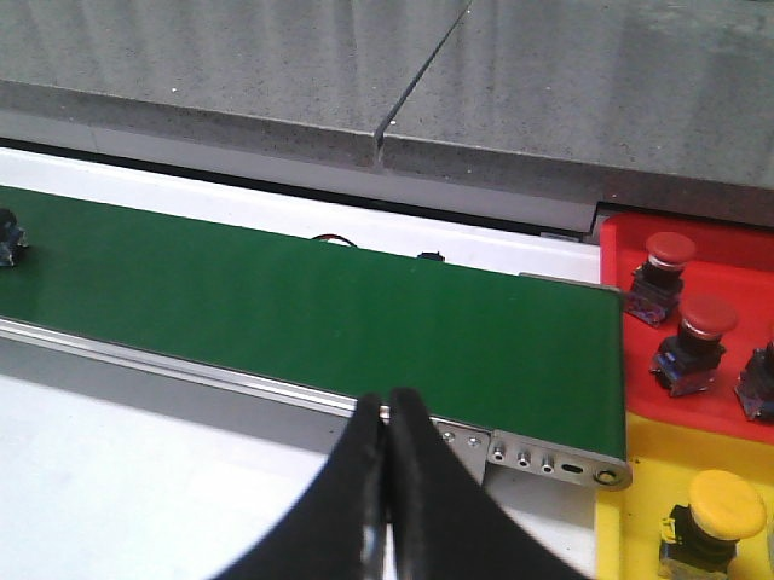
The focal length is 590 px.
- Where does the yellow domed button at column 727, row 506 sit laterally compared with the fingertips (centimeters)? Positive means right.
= 17.5
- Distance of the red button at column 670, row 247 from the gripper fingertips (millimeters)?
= 429
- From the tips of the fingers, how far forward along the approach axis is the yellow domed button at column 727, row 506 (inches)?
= 6.0
